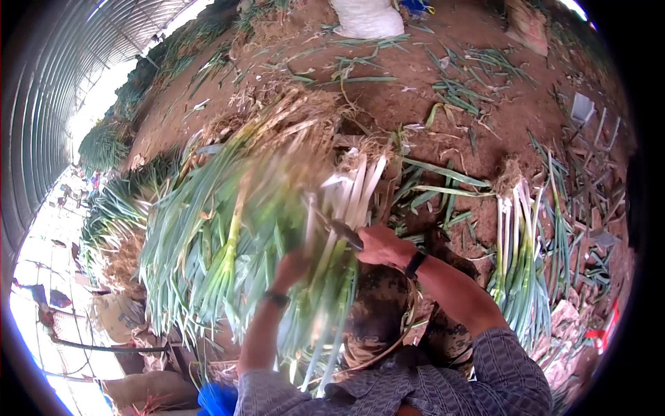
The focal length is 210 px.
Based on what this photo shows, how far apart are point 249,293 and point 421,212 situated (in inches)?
29.49

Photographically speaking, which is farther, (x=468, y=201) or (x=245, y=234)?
(x=468, y=201)

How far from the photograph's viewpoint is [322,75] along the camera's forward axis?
4.314 ft

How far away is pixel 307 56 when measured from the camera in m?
1.462

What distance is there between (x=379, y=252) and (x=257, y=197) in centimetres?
41.0

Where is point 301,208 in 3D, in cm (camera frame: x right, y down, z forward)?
(-5.2, 2.7, 63.9)

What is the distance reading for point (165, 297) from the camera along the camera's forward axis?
1.899ft

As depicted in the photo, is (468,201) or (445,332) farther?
(468,201)

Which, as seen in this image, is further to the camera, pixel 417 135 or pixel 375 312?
pixel 417 135

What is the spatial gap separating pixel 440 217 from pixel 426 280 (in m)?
0.579

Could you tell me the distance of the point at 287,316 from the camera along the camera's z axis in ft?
1.703

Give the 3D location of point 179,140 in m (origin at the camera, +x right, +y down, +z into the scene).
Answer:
(-1.414, -0.598, 1.760)

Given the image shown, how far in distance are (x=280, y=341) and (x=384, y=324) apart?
302 millimetres

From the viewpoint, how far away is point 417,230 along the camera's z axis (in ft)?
2.738

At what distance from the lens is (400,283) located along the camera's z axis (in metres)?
0.417

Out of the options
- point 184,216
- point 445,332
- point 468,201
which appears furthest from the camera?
point 468,201

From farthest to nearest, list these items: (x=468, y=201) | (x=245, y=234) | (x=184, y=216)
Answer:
(x=468, y=201), (x=245, y=234), (x=184, y=216)

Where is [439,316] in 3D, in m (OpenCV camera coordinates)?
(0.267, 0.257, 0.363)

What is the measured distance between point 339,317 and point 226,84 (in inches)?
87.78

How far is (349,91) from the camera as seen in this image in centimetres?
118.8

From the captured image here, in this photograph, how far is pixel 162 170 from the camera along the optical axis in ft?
5.318

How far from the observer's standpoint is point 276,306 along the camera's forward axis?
0.433m

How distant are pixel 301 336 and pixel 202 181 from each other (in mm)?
531
